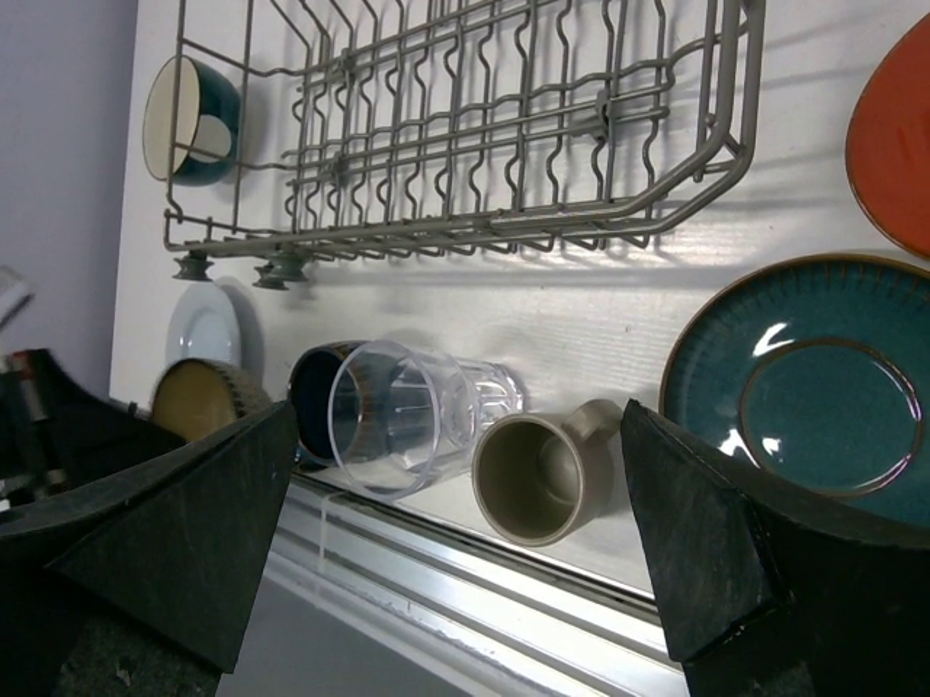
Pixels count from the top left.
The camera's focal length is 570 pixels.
**Judging by the image, which way, down or up, should the beige cup at (544, 468) go to reach the orange-red plate at (890, 127)?
[A] up
[B] down**
[A] up

**Judging by the photo, is the orange-red plate at (890, 127) more to the left or more to the right than the dish rack at (467, 127)?
[A] left
[B] right**
[B] right

**Which side of the image would the orange-red plate at (890, 127) move toward on its way to the beige cup at (544, 468), the left or the right?
[A] left
[B] right**
[A] left

**The gripper stays where it is. In which sideways direction in the picture should the teal bowl at (799, 371) be moved to line up with it?
[A] left
[B] right**
[A] left

**If the dish rack at (467, 127) stays put, does the teal bowl at (799, 371) need a nudge closer to the camera or farther from the camera to meet it?
[A] closer
[B] farther**
[B] farther

